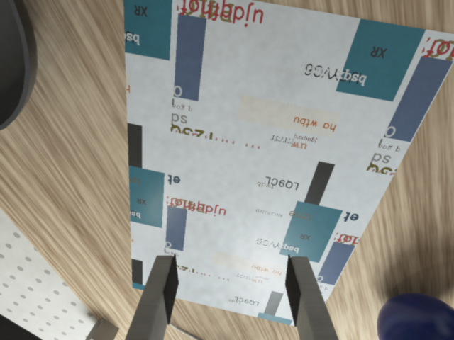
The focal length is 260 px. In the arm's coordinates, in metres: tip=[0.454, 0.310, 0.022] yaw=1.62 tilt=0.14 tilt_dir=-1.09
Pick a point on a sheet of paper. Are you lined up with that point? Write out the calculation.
Sheet of paper: pixel (264, 139)
Spot straight below the gripper: (244, 188)
Offset right in the image ≈ 0.014 m
Offset up in the image ≈ 0.044 m
Image right, in the arm's axes = (cos(yaw), sin(yaw)) = (cos(1.62), sin(1.62)) = (-0.049, 0.999)
Image up, in the arm's axes = (-sin(yaw), cos(yaw)) = (-0.999, -0.049)
Move = offset right × image right + offset up × image up = 0.014 × (-0.049, 0.999) + 0.044 × (-0.999, -0.049) = (-0.045, 0.012) m
New position = tip + move = (0.454, 0.310) + (-0.045, 0.012) = (0.409, 0.322) m
Length of the move = √((-0.045)² + 0.012²) = 0.047 m
Lined up (within 0.02 m)? 0.047 ≥ 0.02, so no
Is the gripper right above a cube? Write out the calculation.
Cube: pixel (103, 331)
Spot straight below the gripper: (244, 188)
Offset right in the image ≈ -0.174 m
Offset up in the image ≈ -0.220 m
Image right, in the arm's axes = (cos(yaw), sin(yaw)) = (cos(1.62), sin(1.62)) = (-0.049, 0.999)
Image up, in the arm's axes = (-sin(yaw), cos(yaw)) = (-0.999, -0.049)
Move = offset right × image right + offset up × image up = -0.174 × (-0.049, 0.999) + (-0.220) × (-0.999, -0.049) = (0.228, -0.163) m
New position = tip + move = (0.454, 0.310) + (0.228, -0.163) = (0.682, 0.147) m
Length of the move = √(0.228² + (-0.163)²) = 0.280 m
Lined up (within 0.02 m)? 0.280 ≥ 0.02, so no
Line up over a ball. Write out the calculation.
Ball: pixel (415, 319)
Spot straight below the gripper: (244, 188)
Offset right in the image ≈ 0.141 m
Offset up in the image ≈ -0.085 m
Image right, in the arm's axes = (cos(yaw), sin(yaw)) = (cos(1.62), sin(1.62)) = (-0.049, 0.999)
Image up, in the arm's axes = (-sin(yaw), cos(yaw)) = (-0.999, -0.049)
Move = offset right × image right + offset up × image up = 0.141 × (-0.049, 0.999) + (-0.085) × (-0.999, -0.049) = (0.078, 0.145) m
New position = tip + move = (0.454, 0.310) + (0.078, 0.145) = (0.532, 0.455) m
Length of the move = √(0.078² + 0.145²) = 0.165 m
Lined up before moving (within 0.02 m)? 0.165 ≥ 0.02, so no
